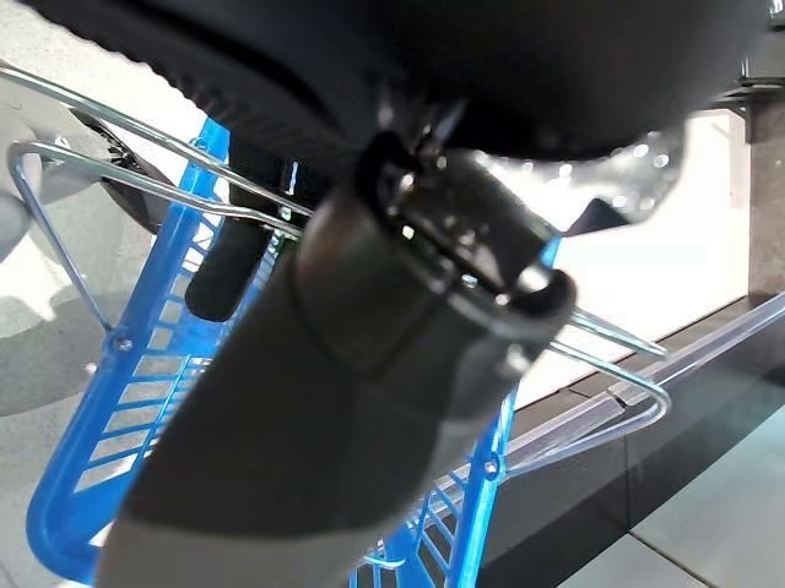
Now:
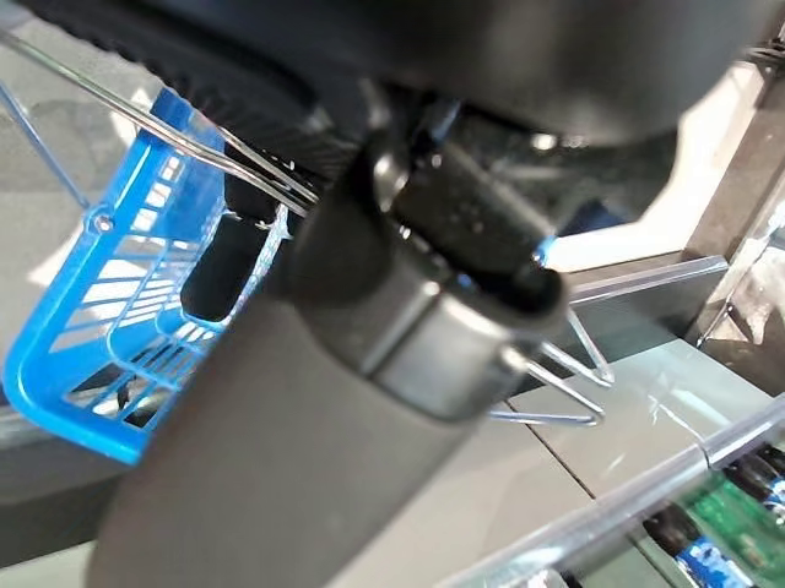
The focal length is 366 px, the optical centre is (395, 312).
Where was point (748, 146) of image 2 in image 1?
[761, 177]
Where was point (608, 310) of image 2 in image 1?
[705, 382]
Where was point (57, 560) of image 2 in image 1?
out of view
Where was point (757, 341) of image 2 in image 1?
out of view
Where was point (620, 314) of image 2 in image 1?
[718, 383]
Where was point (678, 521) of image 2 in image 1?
out of view
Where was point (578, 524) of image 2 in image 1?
out of view
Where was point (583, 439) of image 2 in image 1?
[751, 560]
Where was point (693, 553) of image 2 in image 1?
out of view
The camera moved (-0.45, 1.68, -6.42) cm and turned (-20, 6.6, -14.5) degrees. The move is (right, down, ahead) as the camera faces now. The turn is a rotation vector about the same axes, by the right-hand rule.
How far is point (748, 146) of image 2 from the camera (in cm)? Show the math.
Match in image 1: (761, 177)
Lens distortion: too large to triangulate
Depth: about 104.5 cm
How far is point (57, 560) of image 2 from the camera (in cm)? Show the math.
Match in image 1: out of view, so can't triangulate
Depth: about 58.3 cm
